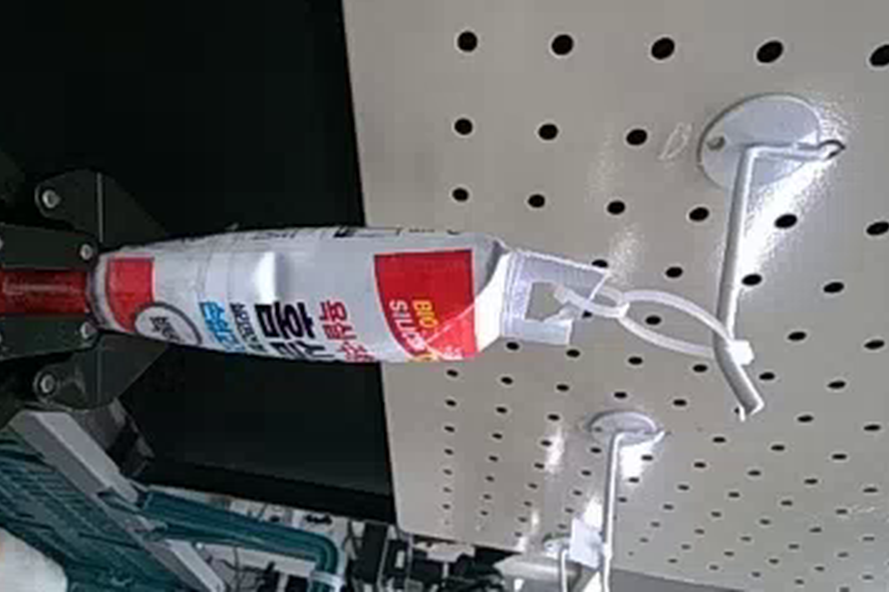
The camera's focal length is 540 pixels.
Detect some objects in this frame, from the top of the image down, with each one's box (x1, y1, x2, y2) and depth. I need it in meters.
white metal hook: [699, 95, 844, 420]; 0.170 m
white metal hook: [589, 412, 664, 592]; 0.293 m

